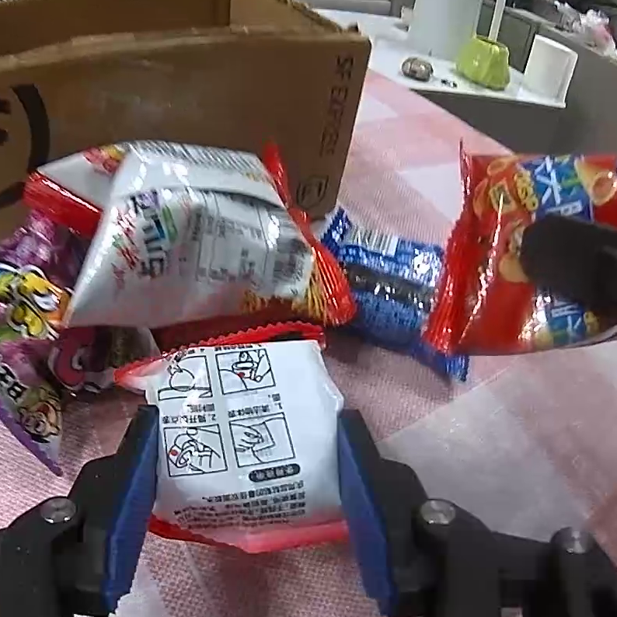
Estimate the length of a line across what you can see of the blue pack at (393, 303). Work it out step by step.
Physical span ≈ 5.0 cm
Endpoints: (377, 344), (420, 242)
Span in pixels = sqrt((420 - 377)^2 + (344 - 242)^2) = 111 px
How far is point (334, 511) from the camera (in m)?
0.11
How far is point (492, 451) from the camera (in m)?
0.18
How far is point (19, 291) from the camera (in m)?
0.15
